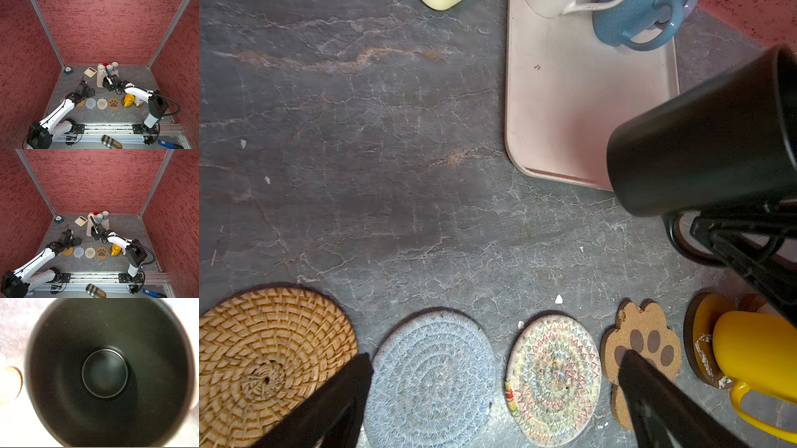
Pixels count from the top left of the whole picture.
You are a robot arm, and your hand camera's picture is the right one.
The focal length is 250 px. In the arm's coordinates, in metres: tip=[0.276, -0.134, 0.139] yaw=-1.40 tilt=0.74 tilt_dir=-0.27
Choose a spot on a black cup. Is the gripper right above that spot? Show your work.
Black cup: pixel (714, 135)
Spot straight below the gripper: (438, 317)
Gap right in the image ≈ 0.142 m
Gap up in the image ≈ 0.109 m
Image right, in the arm's axes = (cos(yaw), sin(yaw)) = (cos(-1.40), sin(-1.40)) = (0.170, -0.985)
Image up, in the arm's axes = (-sin(yaw), cos(yaw)) = (0.985, 0.170)
Move = gap right × image right + gap up × image up = 0.142 × (0.170, -0.985) + 0.109 × (0.985, 0.170) = (0.132, -0.121) m
Target = tip + move = (0.276, -0.134) + (0.132, -0.121) = (0.408, -0.255) m
Distance to move = √(0.132² + (-0.121)²) = 0.179 m
Lined up (within 0.02 m)? 0.179 ≥ 0.02, so no
